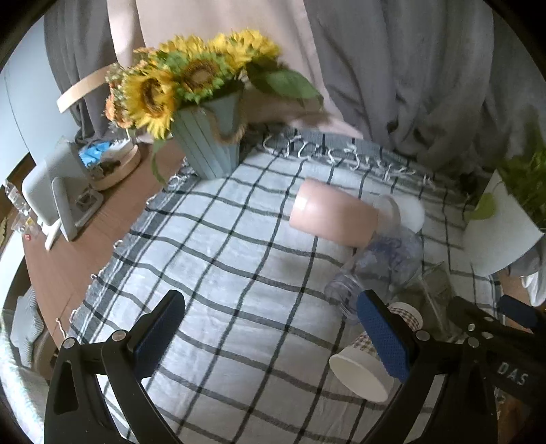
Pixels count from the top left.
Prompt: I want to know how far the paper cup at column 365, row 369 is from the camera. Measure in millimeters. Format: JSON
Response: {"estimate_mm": 129}

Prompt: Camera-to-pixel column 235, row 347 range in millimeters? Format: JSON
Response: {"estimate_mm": 206}

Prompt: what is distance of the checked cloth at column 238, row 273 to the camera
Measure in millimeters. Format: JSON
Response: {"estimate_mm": 262}

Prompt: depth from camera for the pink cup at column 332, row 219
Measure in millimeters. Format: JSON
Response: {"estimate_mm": 248}

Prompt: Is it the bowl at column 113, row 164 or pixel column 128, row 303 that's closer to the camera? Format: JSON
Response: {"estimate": "pixel column 128, row 303"}

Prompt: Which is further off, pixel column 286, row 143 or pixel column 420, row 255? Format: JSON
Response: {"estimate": "pixel column 286, row 143"}

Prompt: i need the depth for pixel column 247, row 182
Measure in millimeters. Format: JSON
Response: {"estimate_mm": 370}

